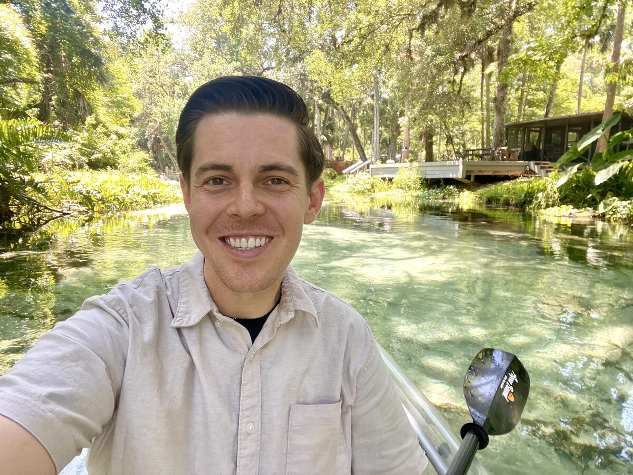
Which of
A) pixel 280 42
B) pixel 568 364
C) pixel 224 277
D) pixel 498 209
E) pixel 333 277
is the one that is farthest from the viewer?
pixel 280 42

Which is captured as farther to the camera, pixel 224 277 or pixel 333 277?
pixel 333 277

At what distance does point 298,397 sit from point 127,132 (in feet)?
72.6

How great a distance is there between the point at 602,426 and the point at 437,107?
58.8 feet

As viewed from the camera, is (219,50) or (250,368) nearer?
(250,368)

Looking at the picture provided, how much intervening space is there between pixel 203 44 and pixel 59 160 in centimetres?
2244

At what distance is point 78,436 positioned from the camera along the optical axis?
0.82 meters

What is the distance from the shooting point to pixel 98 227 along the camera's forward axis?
8.34m

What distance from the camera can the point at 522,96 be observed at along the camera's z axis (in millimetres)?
24875

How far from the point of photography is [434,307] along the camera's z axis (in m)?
4.23

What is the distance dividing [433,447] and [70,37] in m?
15.4

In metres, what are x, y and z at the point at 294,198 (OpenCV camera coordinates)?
(-0.06, -0.11, 1.21)

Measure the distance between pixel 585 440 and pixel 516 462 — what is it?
466 mm

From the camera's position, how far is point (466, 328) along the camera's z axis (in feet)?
12.2

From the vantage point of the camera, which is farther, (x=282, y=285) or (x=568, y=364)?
(x=568, y=364)

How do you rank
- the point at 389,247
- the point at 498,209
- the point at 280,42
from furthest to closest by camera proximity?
1. the point at 280,42
2. the point at 498,209
3. the point at 389,247

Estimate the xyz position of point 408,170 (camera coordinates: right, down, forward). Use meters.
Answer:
(4.07, -2.99, 18.30)

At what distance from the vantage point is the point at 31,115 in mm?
15242

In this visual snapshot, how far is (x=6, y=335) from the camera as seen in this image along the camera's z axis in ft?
10.8

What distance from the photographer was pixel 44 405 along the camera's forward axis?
767 millimetres

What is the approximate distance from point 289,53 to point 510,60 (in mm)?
13520

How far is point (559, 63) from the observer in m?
10.2

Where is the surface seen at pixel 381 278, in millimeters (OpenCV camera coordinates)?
(833, 523, 5262)
